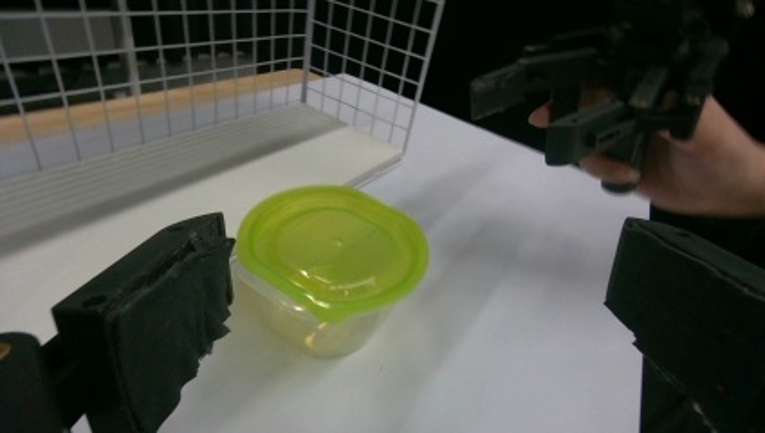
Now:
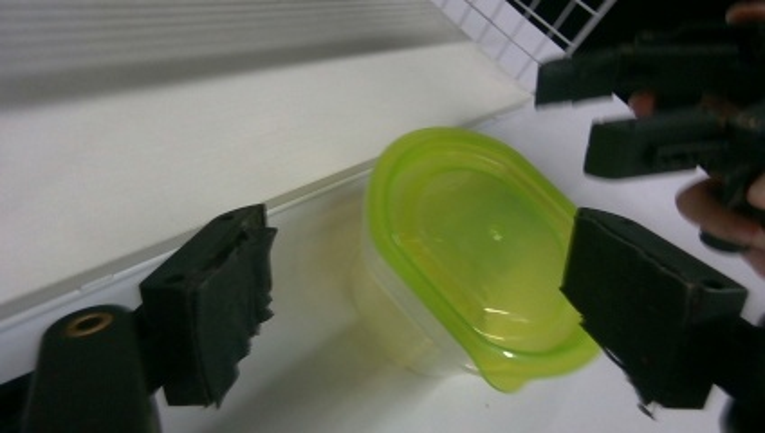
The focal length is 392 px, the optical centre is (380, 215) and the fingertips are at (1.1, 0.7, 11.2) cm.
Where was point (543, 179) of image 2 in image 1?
[375, 198]
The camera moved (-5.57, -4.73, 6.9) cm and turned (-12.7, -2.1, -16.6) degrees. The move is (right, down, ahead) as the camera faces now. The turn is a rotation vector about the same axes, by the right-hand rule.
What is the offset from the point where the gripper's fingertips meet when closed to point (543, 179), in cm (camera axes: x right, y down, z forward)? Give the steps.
In image 1: (375, 198)
Lens distortion: small
Without the rotation = (375, 198) rotated by (12.7, 2.1, 16.6) degrees = (407, 111)
Disparity in x = 407 - 543 = -136 px
Pixels from centre = 407 - 380 = 27 px
Depth = (focal length · move right - pixels from centre · move ahead) / disparity = (392 · (-5.57) - 27 · 6.9) / (-136) = (-2183.44 - 186.3) / (-136) = -2369.74 / (-136) = 17.4 cm
Right of the camera = (x - centre x) · depth / focal length = (543 - 380) · 17.4 / 392 = 7.2 cm
Down from the camera = (y - centre y) · depth / focal length = (179 - 215) · 17.4 / 392 = -1.6 cm
From the fingertips = (right, down, depth) - fingertips = (7.2, -1.6, 17.4) - (1.1, 0.7, 11.2) = (6.1, -2.3, 6.2) cm
Between the fingers? no
